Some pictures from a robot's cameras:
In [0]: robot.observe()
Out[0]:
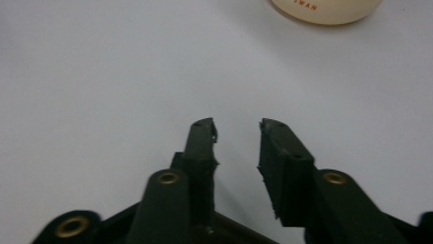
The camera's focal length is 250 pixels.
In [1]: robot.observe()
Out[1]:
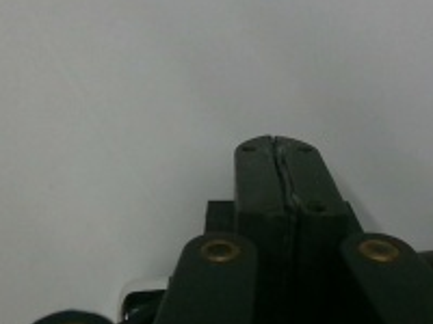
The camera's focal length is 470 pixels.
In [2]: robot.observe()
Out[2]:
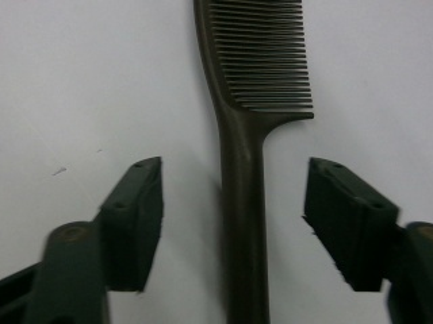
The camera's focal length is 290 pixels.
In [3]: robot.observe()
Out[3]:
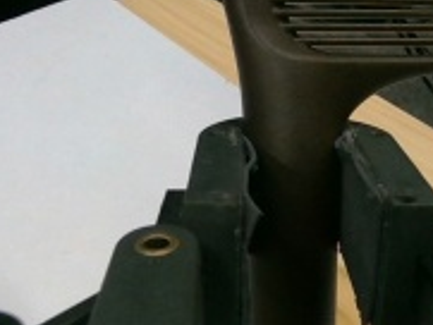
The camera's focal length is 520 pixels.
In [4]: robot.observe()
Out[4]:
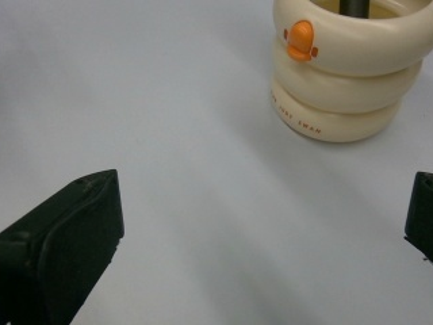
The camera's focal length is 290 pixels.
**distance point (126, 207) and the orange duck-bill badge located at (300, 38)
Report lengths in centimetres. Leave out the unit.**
16

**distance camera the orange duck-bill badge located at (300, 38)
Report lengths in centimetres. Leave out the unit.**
16

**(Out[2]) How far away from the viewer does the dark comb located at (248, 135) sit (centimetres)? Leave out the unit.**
12

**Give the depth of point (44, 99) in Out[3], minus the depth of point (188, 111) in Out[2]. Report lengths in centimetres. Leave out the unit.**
27

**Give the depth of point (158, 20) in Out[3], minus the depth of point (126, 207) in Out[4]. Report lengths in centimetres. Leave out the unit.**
30

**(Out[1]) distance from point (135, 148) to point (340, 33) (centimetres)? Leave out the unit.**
6

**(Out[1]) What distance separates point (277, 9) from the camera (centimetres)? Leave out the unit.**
13

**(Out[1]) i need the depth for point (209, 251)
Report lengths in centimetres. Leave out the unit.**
7

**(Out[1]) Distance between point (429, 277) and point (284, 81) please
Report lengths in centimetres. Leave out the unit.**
7

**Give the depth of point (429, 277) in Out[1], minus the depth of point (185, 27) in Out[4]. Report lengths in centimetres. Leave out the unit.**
-26

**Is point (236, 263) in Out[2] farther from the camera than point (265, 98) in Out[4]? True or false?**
False.

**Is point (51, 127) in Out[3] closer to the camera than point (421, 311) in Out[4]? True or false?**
False.

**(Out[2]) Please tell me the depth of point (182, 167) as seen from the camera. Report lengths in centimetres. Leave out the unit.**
13

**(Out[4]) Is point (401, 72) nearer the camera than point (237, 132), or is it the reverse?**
point (401, 72)

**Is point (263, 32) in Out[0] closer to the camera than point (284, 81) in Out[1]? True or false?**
False.

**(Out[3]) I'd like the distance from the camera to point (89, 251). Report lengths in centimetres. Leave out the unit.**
31

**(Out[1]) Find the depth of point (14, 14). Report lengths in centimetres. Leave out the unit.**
14

